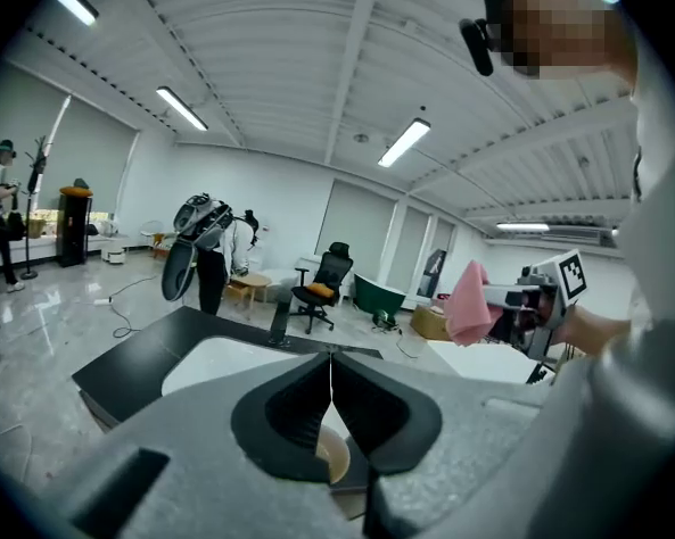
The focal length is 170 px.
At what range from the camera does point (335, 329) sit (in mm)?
2364

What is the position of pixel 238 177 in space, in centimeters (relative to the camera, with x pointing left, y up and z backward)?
(209.2, 195.8, -308.0)

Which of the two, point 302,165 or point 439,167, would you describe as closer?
point 439,167

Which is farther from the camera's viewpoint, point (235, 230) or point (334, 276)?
point (334, 276)

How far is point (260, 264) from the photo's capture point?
3159mm

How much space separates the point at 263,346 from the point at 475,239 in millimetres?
5593

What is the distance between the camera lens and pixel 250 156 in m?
3.06

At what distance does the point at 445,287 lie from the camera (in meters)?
4.18

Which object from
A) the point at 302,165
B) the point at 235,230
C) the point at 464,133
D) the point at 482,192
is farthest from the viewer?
the point at 302,165

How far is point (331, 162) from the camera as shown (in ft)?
10.54

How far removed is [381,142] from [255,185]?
2.59 metres

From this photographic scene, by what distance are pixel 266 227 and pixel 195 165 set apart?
2.40 m

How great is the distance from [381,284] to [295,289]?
2388 mm

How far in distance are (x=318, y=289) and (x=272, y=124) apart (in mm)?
2921

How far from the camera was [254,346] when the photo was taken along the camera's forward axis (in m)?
0.49

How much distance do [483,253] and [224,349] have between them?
595.9cm

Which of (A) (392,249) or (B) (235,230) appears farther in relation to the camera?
(A) (392,249)

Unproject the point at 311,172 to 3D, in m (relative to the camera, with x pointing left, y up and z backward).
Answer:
(0.550, 2.097, -3.377)

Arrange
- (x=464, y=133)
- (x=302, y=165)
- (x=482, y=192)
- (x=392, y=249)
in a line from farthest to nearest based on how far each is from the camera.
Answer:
1. (x=392, y=249)
2. (x=302, y=165)
3. (x=482, y=192)
4. (x=464, y=133)

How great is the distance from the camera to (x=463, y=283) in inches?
8.71

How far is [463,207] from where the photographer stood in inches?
142.03

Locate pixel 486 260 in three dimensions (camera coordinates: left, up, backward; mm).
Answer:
(-4365, 241, -4167)

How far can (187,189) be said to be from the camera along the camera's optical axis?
9.311 feet
